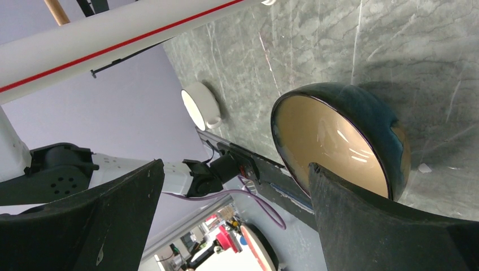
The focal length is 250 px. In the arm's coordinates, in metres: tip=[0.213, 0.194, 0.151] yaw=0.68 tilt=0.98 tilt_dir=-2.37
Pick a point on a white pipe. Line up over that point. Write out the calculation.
White pipe: at (141, 28)
Spot straight below the gripper: (381, 78)
Offset right in the picture ≈ -0.077 m
Offset up in the picture ≈ 0.056 m
Picture right, in the arm's axes = (cos(yaw), sin(yaw)) = (cos(0.68), sin(0.68)) = (0.778, 0.629)
Picture up, in the arm's axes = (-sin(yaw), cos(yaw)) = (-0.629, 0.778)
Move = offset right · picture right + offset up · picture up = -0.077 · (0.778, 0.629) + 0.056 · (-0.629, 0.778) = (-0.095, -0.005) m
Target = tip + move = (0.213, 0.194) + (-0.095, -0.005) = (0.118, 0.189) m
Length of the move = √((-0.095)² + (-0.005)²) = 0.095 m
Lined up to begin with (within 0.02 m)? 0.095 ≥ 0.02, so no
